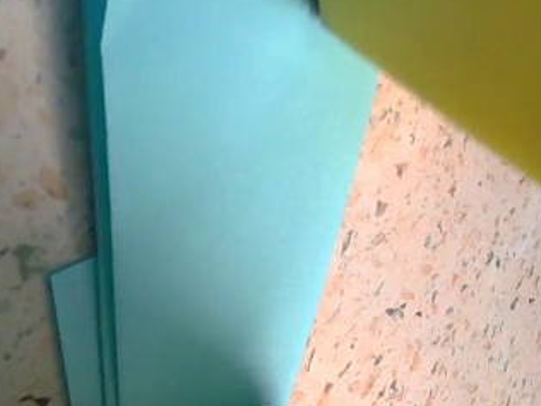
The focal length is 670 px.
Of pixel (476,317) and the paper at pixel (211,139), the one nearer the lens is the paper at pixel (211,139).
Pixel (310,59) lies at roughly 81 mm from the camera.
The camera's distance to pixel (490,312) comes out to 153 mm.
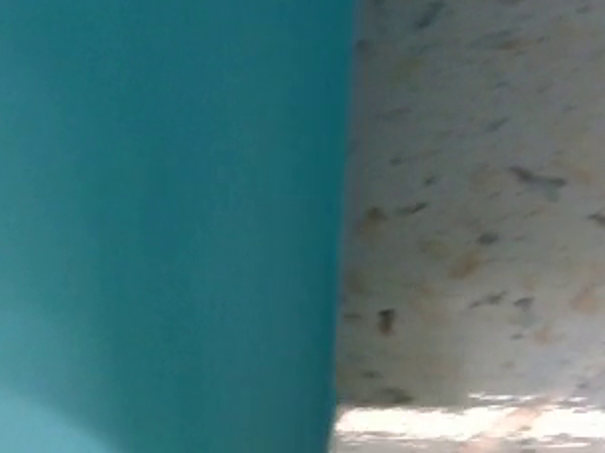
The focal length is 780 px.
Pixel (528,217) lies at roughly 99 mm from the camera.
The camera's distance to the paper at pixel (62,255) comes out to 105 mm.
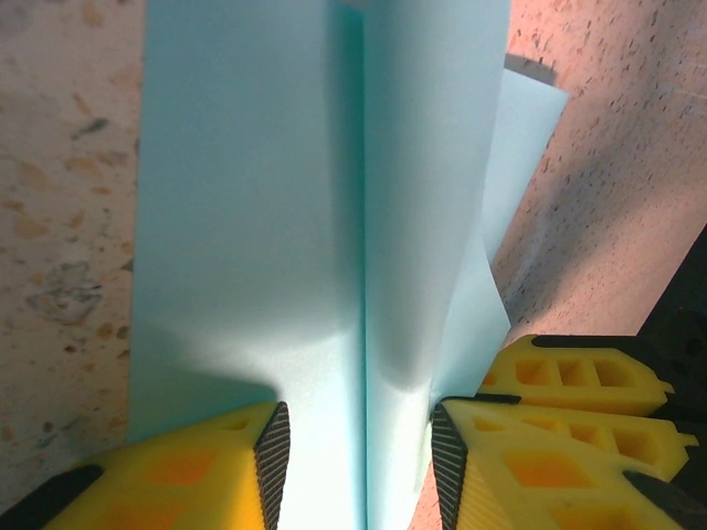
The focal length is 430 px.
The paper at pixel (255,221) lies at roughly 65 mm from the camera.
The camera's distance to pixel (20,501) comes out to 61 mm.
